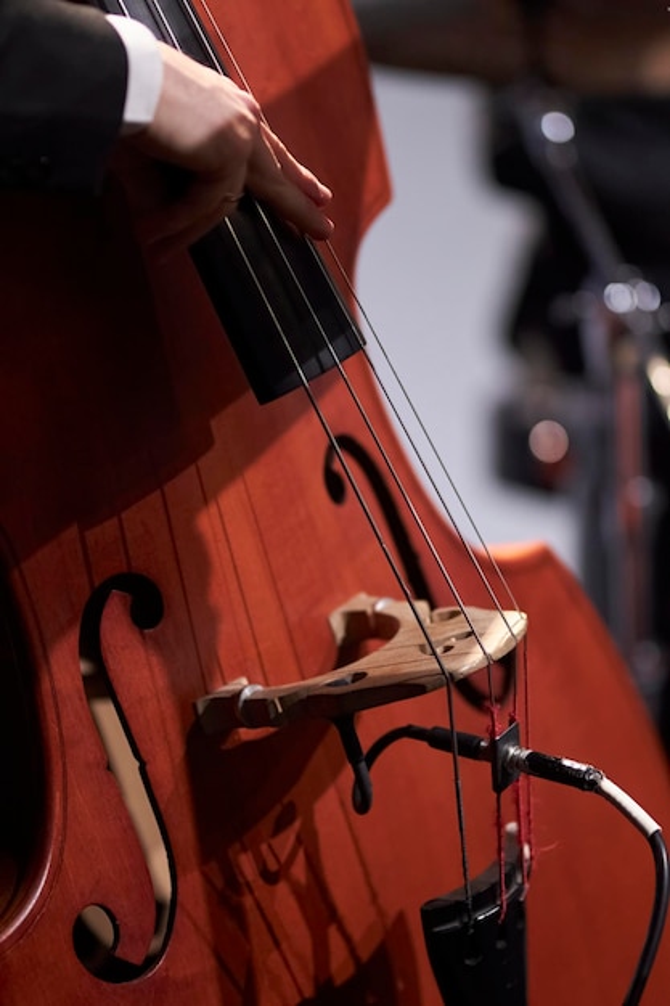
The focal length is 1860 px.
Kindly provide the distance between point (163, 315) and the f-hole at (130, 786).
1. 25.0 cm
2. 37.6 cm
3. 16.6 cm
1. 25.0 cm
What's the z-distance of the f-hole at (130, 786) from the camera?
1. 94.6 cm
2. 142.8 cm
1. 94.6 cm
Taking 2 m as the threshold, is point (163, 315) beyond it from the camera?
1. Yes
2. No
2. No
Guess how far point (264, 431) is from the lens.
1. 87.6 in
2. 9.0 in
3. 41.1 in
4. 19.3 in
3. 41.1 in
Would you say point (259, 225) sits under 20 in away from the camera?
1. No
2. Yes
1. No
